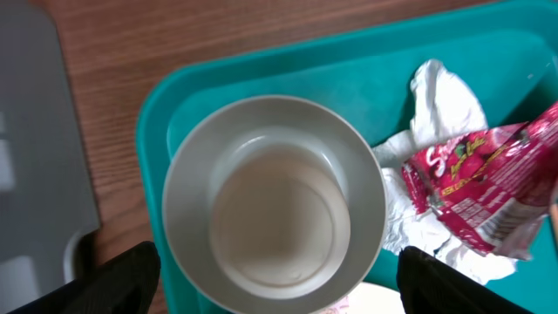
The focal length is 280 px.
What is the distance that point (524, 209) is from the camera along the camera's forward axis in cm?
13.9

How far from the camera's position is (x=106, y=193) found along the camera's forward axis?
0.677ft

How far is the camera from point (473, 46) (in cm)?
19.0

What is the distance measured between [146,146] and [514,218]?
0.702ft

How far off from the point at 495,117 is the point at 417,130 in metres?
0.07

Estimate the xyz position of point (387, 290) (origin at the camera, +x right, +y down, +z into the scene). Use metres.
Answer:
(0.066, 0.081, 0.172)

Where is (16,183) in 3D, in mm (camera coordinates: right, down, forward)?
(-147, 14, 156)

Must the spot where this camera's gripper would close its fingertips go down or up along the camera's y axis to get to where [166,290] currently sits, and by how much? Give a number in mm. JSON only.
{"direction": "down", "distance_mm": 55}

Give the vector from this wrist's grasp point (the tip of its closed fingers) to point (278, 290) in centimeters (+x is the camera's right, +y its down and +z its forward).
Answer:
(0.0, 4.1, 6.3)

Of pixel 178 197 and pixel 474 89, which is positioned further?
pixel 474 89

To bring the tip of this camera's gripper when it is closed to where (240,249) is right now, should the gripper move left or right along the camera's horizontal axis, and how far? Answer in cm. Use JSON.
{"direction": "left", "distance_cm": 2.1}

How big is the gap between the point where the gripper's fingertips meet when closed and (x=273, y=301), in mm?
78

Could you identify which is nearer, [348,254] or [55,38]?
[348,254]

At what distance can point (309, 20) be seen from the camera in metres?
0.20

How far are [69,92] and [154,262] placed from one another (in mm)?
178

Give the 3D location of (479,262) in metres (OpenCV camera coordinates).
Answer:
(0.124, 0.065, 0.174)

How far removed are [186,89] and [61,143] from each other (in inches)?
3.59

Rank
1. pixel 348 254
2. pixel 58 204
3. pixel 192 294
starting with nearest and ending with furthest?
pixel 348 254 → pixel 58 204 → pixel 192 294

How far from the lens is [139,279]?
0.270ft

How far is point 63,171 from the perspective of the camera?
0.19m

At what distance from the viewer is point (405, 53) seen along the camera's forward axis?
19.2cm

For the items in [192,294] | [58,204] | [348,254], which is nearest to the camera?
[348,254]

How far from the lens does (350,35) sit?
0.18 metres

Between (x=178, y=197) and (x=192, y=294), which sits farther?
(x=192, y=294)

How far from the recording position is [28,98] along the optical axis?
0.17 m

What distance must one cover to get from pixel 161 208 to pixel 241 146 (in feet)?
0.26

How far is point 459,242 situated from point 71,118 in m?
0.27
